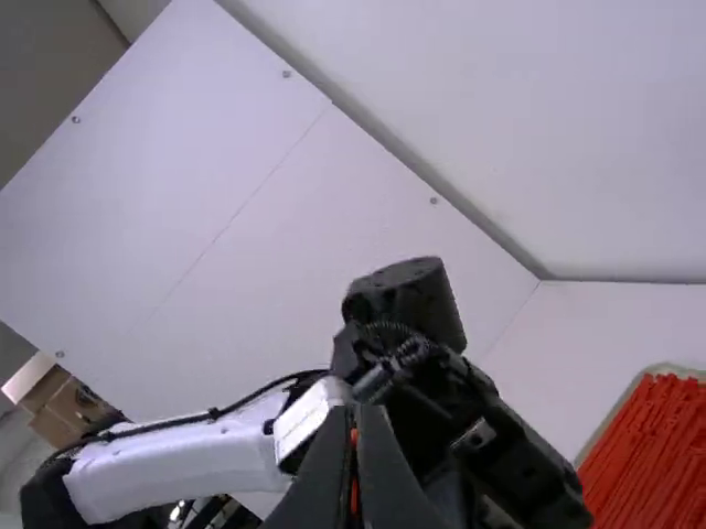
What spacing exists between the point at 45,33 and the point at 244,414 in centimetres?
189.7

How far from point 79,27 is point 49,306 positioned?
1.286 meters

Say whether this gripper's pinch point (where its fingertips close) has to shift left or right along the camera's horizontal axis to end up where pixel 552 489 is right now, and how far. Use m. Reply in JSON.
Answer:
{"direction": "right", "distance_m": 0.089}

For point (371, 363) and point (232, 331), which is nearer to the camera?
point (371, 363)

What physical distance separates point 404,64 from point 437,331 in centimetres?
57.7

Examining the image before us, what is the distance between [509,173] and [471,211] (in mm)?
222

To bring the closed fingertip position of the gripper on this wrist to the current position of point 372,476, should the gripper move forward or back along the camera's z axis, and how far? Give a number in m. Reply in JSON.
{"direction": "back", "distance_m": 0.032}

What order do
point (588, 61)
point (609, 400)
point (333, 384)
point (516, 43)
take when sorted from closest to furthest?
1. point (333, 384)
2. point (588, 61)
3. point (516, 43)
4. point (609, 400)

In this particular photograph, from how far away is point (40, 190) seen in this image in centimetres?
85.0

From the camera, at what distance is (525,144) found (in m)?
0.648

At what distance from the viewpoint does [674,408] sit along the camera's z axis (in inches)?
18.67

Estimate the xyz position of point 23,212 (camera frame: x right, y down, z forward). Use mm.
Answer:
(-653, -114, 846)

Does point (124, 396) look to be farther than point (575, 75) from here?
Yes

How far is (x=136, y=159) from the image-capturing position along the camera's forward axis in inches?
34.34

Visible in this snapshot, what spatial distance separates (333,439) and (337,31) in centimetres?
82.7

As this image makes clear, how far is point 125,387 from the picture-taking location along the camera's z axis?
33.91 inches

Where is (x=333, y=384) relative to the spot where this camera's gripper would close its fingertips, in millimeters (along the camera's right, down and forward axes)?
(-10, 14, 92)

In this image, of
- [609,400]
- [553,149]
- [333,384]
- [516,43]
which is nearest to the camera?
[333,384]

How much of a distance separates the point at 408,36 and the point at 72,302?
791 millimetres

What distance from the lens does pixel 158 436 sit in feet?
1.070

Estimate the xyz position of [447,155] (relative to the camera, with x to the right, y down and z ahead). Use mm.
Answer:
(184, -226, 858)

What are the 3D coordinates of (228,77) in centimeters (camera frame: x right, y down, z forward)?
(-26.2, -40.1, 89.7)

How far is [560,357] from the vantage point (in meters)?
0.722

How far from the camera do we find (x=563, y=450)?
22.86 inches

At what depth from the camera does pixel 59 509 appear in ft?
1.036

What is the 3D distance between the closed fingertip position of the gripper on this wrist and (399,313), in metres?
0.162

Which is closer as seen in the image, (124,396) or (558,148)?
(558,148)
